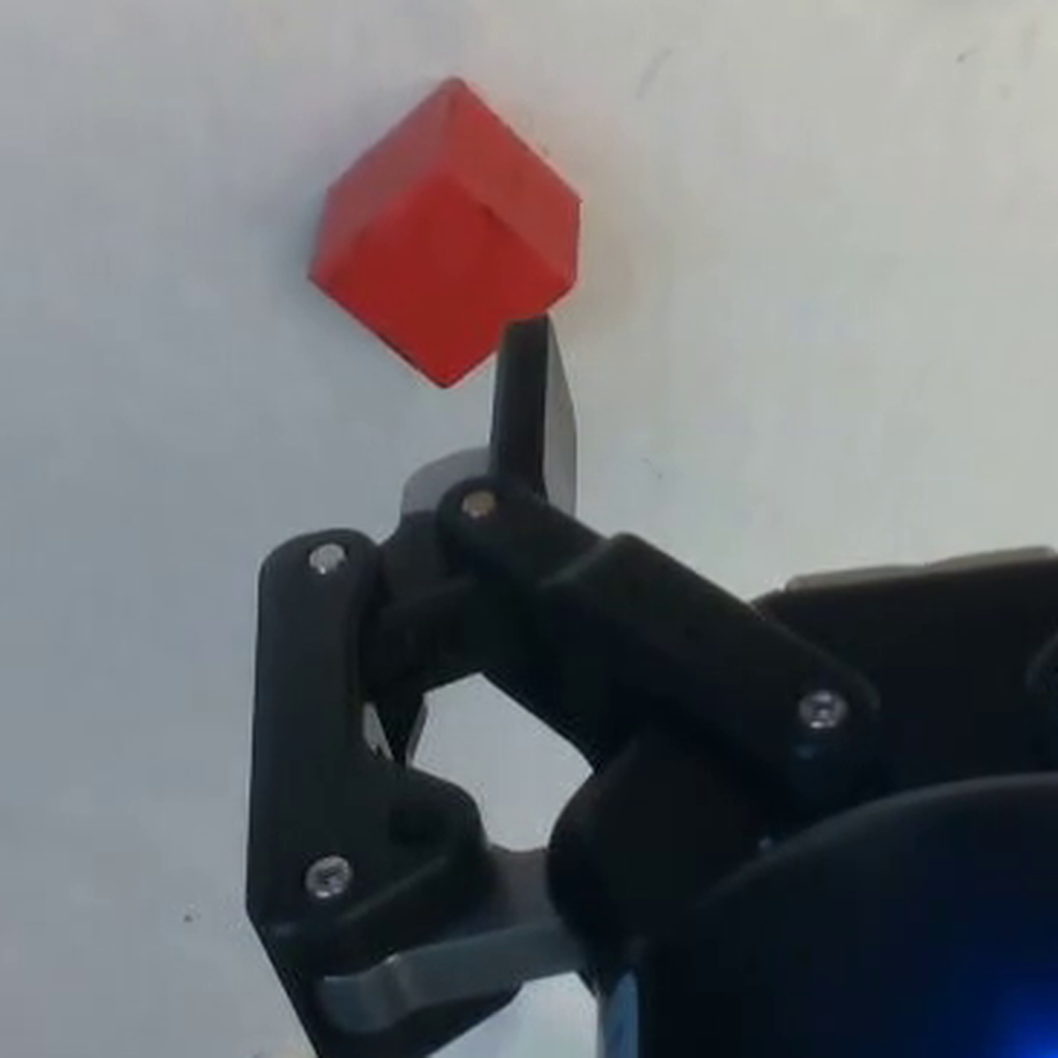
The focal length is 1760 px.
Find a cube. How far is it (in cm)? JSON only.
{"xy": [447, 239], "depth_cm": 44.1}
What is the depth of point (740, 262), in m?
0.504
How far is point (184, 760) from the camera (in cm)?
63.2
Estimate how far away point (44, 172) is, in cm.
48.5
